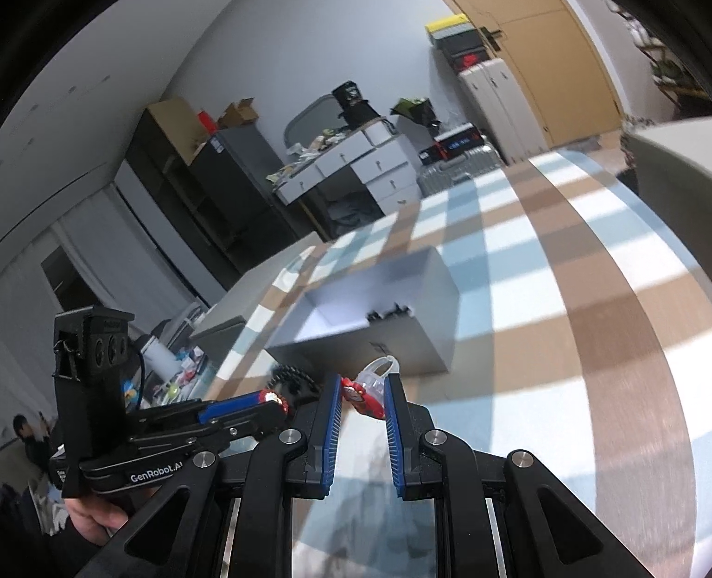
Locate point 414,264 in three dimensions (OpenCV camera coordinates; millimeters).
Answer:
(57, -24, 273)

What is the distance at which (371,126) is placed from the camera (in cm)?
155.2

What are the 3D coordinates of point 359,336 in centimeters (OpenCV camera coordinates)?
(0.3, 3.6, 21.8)

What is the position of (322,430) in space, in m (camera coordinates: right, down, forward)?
(-0.010, 0.043, 0.080)

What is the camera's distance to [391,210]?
184.0cm

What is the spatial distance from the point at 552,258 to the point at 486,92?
1.470 meters

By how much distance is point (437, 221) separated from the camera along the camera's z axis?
46.5cm

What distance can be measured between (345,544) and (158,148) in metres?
3.086

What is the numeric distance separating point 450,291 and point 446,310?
0.094 feet

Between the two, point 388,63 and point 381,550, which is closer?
point 381,550

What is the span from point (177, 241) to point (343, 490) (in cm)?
324.4

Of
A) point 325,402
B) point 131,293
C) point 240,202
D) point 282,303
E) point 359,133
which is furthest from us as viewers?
point 131,293

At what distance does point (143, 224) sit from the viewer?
2628 millimetres

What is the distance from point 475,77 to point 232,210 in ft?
6.573

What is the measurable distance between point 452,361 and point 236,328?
0.534 meters

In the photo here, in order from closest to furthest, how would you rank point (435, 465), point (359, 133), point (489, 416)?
point (435, 465) → point (489, 416) → point (359, 133)

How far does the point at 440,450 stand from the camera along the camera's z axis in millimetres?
69

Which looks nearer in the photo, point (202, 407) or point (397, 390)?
point (397, 390)

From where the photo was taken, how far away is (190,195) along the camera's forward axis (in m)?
2.298

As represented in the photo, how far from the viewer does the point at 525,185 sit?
0.381 metres

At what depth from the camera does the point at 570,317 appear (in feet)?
0.557

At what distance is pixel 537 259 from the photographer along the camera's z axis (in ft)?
0.792
